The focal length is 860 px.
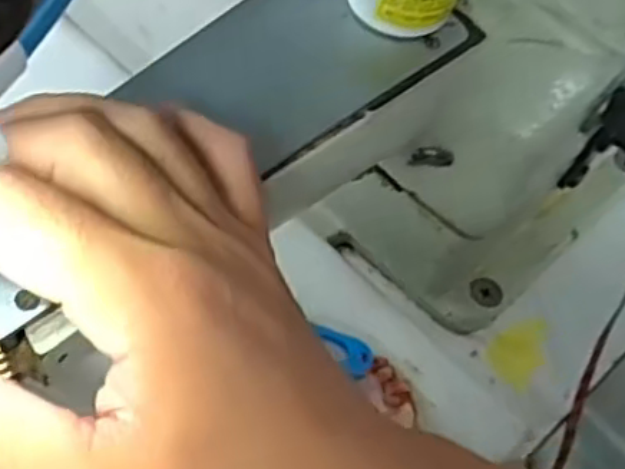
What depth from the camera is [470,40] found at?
11.94 inches

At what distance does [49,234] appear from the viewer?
180 mm

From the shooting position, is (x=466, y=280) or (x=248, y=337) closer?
(x=248, y=337)

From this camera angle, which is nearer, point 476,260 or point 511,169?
point 511,169

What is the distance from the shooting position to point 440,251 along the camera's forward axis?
390 millimetres

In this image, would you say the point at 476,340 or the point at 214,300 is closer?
the point at 214,300

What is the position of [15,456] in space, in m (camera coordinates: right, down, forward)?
(-0.064, 0.048, 0.178)

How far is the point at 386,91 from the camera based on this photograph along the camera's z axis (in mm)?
283

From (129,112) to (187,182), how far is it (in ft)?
0.079

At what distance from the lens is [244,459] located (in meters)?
0.180

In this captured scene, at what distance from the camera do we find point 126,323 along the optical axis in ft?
0.588

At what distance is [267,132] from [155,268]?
9.8 centimetres

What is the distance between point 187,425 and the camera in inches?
7.02

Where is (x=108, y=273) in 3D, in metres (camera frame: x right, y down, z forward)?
(-0.044, 0.008, 0.179)

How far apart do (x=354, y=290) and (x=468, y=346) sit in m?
0.063

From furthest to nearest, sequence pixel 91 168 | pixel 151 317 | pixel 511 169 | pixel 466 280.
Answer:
pixel 466 280 > pixel 511 169 > pixel 91 168 > pixel 151 317

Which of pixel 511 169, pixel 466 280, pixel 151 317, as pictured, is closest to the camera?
pixel 151 317

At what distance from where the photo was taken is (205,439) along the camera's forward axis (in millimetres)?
179

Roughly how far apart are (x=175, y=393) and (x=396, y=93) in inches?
5.62

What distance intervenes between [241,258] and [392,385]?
169 mm

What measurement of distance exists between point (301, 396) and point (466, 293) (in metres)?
0.240

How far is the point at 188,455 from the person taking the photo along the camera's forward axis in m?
0.178

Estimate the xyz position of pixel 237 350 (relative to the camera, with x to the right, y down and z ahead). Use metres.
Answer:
(-0.016, 0.025, 0.184)
